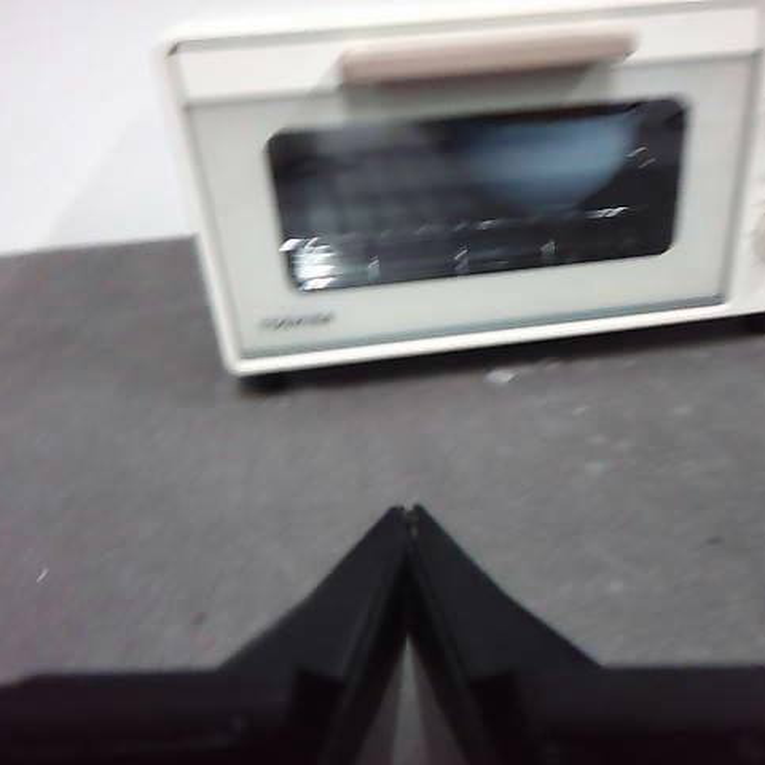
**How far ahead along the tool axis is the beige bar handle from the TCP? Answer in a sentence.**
The along-axis distance from the fingertips to the beige bar handle works out to 25.0 cm.

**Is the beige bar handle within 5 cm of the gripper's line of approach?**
No

